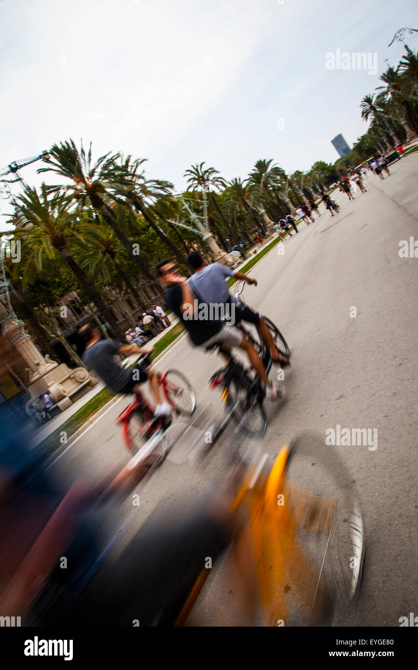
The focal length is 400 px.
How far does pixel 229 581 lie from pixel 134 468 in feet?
3.84

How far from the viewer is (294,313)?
8.92 metres

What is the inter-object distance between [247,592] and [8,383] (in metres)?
1.81

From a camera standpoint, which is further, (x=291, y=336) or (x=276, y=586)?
(x=291, y=336)

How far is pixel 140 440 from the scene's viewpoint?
6.05 meters

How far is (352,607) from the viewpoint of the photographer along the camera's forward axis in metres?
2.28

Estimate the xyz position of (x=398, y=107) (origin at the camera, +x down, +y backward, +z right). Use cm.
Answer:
(-3653, -6400, 3041)

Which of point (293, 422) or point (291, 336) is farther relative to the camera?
point (291, 336)

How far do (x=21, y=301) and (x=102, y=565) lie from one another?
2133 centimetres

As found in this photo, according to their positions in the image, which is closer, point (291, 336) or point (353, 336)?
point (353, 336)

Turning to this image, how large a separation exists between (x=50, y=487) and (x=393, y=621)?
6.56 feet

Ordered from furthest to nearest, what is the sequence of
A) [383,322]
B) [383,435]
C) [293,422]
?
[383,322] > [293,422] > [383,435]

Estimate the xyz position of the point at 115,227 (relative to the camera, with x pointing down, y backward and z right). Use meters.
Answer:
(-7.06, -26.11, -6.12)

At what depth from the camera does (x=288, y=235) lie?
37.2 meters

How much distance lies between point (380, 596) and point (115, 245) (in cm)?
3704

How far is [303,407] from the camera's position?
473 cm

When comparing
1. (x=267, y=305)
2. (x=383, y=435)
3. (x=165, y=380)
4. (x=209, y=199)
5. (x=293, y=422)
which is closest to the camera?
(x=383, y=435)

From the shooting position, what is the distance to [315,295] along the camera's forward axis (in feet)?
30.3

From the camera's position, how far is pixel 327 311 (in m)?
7.59

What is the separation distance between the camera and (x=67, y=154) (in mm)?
21328

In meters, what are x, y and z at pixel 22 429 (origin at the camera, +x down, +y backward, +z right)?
(0.55, -2.30, -1.08)

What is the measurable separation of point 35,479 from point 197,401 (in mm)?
4905

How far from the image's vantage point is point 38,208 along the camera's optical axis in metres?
19.9
